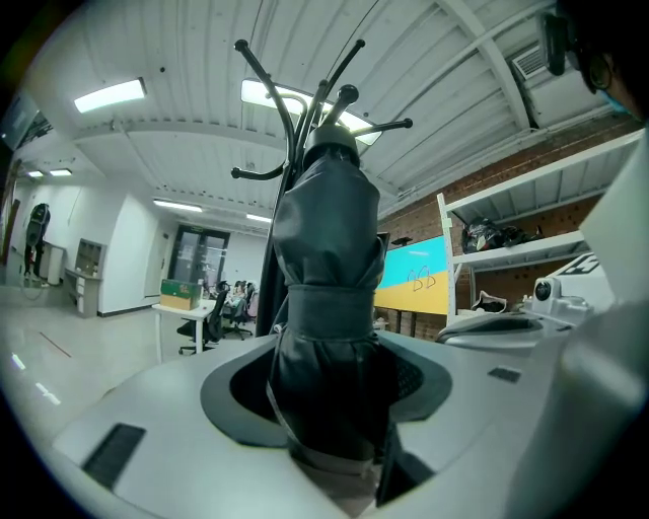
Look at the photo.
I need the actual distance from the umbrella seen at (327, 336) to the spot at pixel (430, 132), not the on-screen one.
About 86.4 inches.
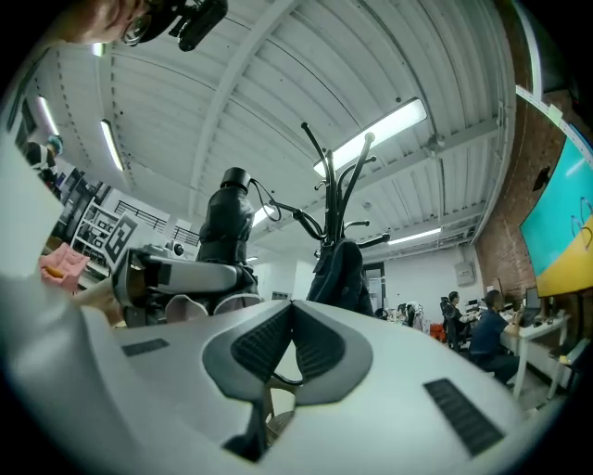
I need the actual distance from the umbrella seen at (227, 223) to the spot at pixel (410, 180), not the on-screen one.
About 100.4 inches.
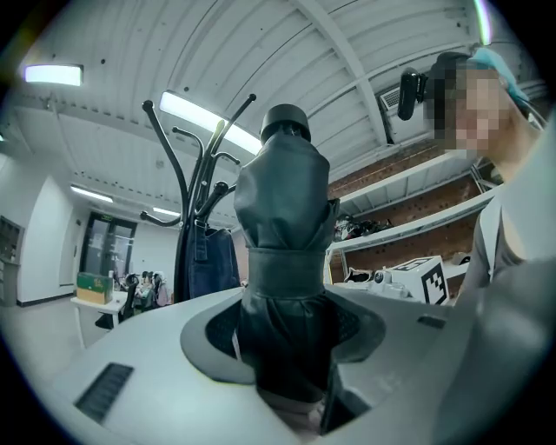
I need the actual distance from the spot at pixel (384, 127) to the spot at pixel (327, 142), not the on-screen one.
About 32.3 inches.
